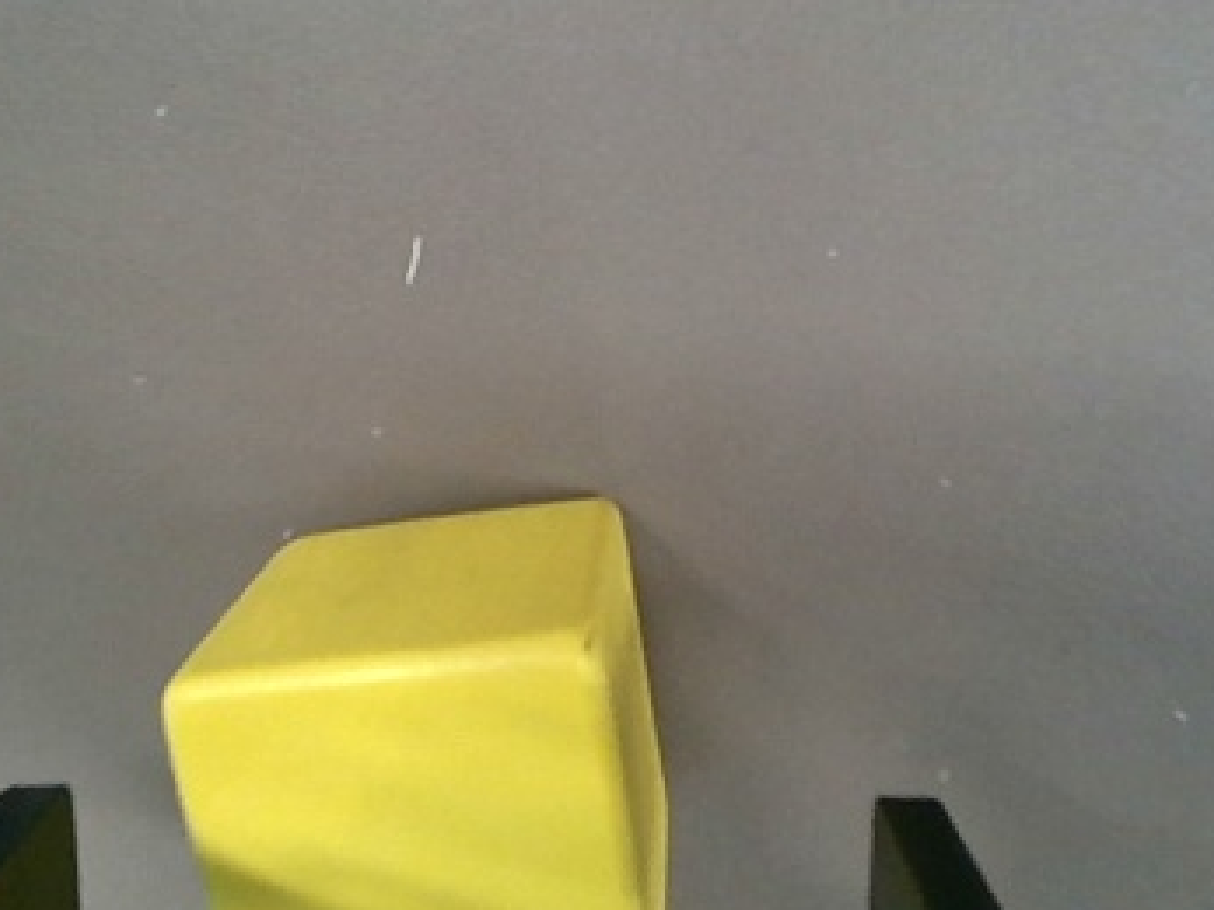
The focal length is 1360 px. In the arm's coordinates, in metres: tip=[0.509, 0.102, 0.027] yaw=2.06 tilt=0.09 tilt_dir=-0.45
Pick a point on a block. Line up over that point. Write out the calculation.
Block: at (435, 785)
Going straight down, the gripper lands at: (486, 830)
Error right in the image ≈ -0.002 m
Error up in the image ≈ 0.016 m
Image right, in the arm's axes = (cos(yaw), sin(yaw)) = (cos(2.06), sin(2.06)) = (-0.470, 0.883)
Image up, in the arm's axes = (-sin(yaw), cos(yaw)) = (-0.883, -0.470)
Move = error right × image right + error up × image up = -0.002 × (-0.470, 0.883) + 0.016 × (-0.883, -0.470) = (-0.013, -0.009) m
New position = tip + move = (0.509, 0.102) + (-0.013, -0.009) = (0.496, 0.093) m
Length of the move = √((-0.013)² + (-0.009)²) = 0.016 m
Lined up before moving (within 0.02 m)? 0.016 < 0.02, so yes
